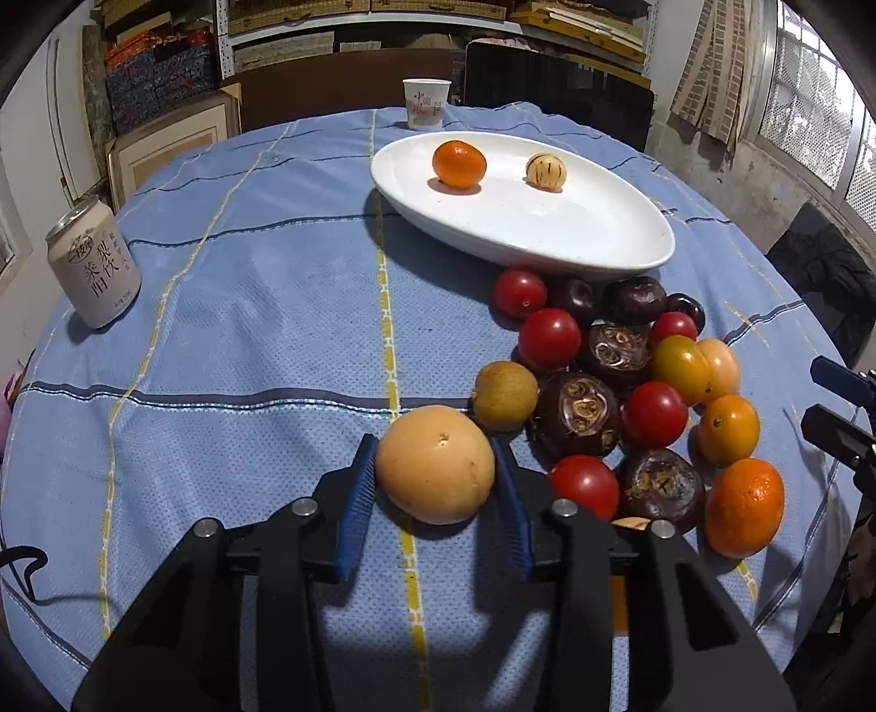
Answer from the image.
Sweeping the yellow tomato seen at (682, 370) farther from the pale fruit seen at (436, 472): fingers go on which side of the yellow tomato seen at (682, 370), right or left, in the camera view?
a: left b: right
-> a
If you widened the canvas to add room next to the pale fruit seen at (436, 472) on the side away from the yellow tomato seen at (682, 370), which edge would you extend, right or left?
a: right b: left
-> b
